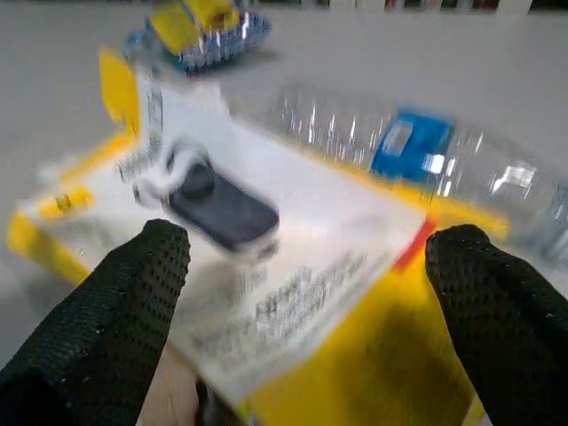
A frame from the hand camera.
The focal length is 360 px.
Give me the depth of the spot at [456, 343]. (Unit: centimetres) about 8.4 cm
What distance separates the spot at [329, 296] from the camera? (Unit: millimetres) about 114 mm
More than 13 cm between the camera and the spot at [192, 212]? yes
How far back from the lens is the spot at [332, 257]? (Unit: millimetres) about 129 mm
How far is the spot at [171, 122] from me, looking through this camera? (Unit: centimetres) about 17.4 cm
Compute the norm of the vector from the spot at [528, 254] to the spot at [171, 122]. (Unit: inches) about 6.9 in
